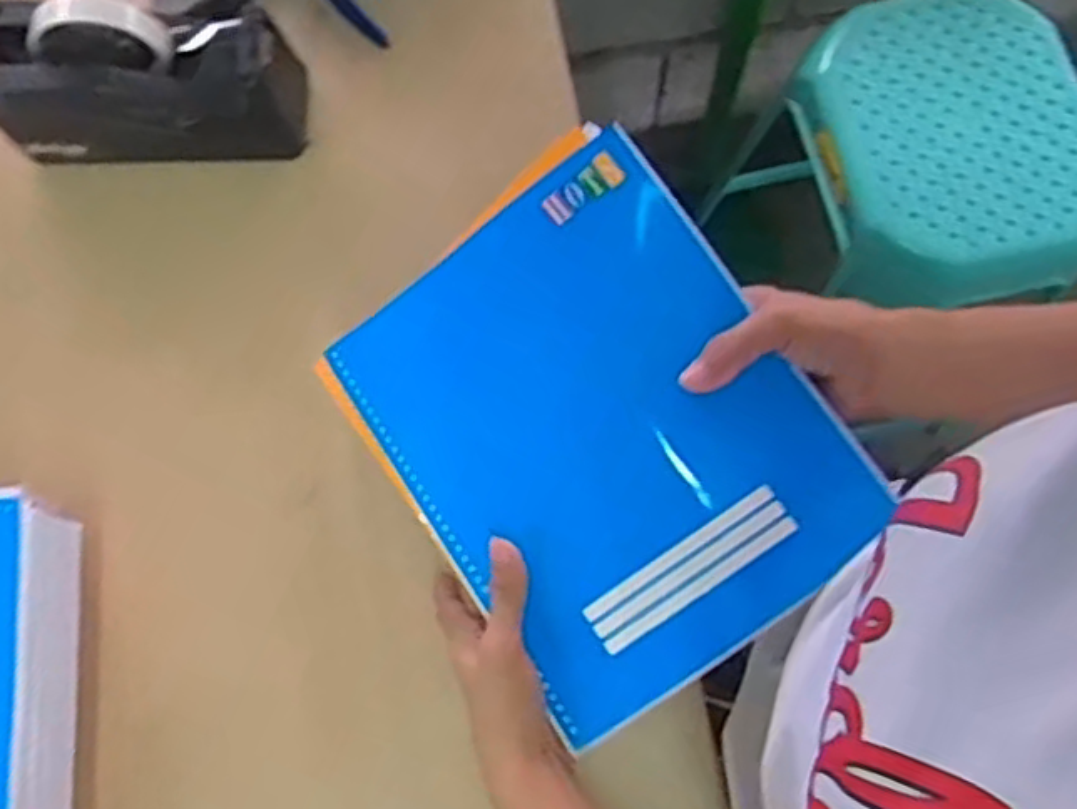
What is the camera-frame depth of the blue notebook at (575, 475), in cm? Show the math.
Edges: (455, 248), (750, 643)
True span across the line of sight ≈ 25.6 cm
Span in the image = √((750 − 455)² + (643 − 248)²) = 493 px
Focal length ≈ 980 px
Depth = focal length × true span ÷ span in the image = 980 × 25.6 ÷ 493 = 50.9 cm
